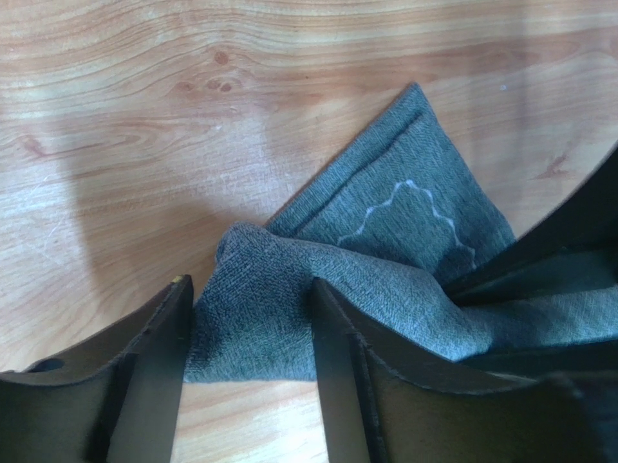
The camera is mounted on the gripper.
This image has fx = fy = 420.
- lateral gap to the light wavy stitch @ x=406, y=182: 0.072 m right
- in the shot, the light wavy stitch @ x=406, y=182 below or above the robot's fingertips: above
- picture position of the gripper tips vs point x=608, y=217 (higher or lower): lower
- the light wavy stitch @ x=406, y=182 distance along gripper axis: 0.064 m
